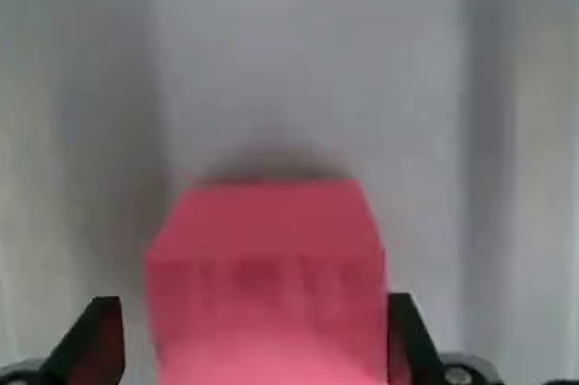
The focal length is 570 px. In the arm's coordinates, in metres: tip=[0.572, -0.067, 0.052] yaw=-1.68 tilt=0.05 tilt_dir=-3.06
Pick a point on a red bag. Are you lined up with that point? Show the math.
Red bag: at (264, 301)
Going straight down, the gripper lands at: (256, 309)
Gap right in the image ≈ 0.003 m
Gap up in the image ≈ 0.016 m
Image right, in the arm's axes = (cos(yaw), sin(yaw)) = (cos(-1.68), sin(-1.68)) = (-0.109, -0.994)
Image up, in the arm's axes = (-sin(yaw), cos(yaw)) = (0.994, -0.109)
Move = gap right × image right + gap up × image up = 0.003 × (-0.109, -0.994) + 0.016 × (0.994, -0.109) = (0.016, -0.005) m
New position = tip + move = (0.572, -0.067) + (0.016, -0.005) = (0.588, -0.072) m
Length of the move = √(0.016² + (-0.005)²) = 0.017 m
Lined up (within 0.02 m)? 0.017 < 0.02, so yes
